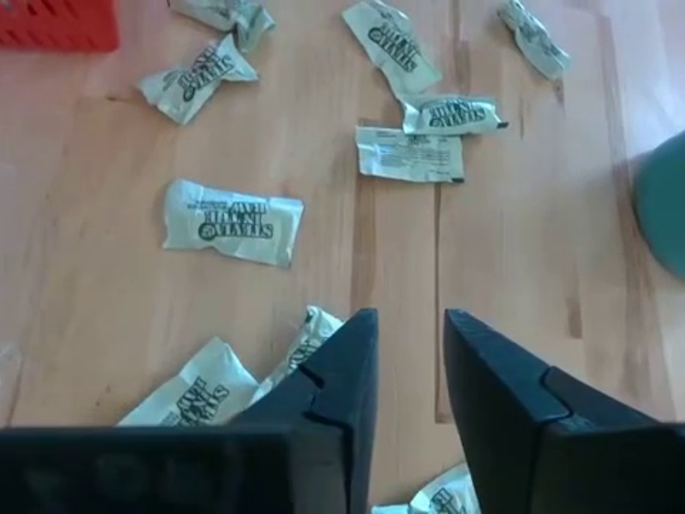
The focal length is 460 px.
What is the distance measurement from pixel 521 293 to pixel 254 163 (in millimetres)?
154

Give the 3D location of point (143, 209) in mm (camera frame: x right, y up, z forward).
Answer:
(-89, 21, 215)

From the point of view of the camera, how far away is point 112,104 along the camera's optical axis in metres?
0.22

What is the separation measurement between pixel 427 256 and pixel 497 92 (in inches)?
4.49

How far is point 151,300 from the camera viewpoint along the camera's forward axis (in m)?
0.21

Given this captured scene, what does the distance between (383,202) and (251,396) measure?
112mm

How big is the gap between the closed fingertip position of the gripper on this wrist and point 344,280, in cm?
11.9

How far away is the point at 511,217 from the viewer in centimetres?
25.3

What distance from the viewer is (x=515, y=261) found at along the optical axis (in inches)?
9.73

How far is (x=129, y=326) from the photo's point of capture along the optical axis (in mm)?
203

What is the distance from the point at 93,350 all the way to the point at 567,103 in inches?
11.38

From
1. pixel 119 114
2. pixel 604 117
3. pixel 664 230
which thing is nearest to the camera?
pixel 119 114

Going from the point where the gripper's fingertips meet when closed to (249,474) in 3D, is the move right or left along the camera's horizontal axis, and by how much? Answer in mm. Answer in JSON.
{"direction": "left", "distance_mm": 25}

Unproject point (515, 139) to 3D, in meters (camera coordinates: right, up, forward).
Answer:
(0.102, 0.069, 0.265)

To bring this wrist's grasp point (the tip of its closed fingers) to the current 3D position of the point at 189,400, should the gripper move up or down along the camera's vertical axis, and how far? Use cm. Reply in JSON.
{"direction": "down", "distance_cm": 4.1}

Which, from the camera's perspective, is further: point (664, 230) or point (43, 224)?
point (664, 230)

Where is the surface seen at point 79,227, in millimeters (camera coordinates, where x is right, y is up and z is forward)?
(-113, 13, 208)

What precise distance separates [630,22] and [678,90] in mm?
59

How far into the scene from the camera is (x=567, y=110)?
0.28m

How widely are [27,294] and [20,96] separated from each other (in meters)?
0.09

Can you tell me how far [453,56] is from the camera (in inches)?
10.61

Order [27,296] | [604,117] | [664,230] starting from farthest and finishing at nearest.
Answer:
[604,117] > [664,230] > [27,296]

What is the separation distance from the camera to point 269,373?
0.21m

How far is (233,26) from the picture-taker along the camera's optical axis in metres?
0.24

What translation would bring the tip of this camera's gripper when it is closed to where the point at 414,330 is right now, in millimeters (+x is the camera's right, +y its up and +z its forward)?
(17, -18, 119)

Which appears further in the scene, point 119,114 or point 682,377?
point 682,377

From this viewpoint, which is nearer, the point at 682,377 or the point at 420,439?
the point at 420,439
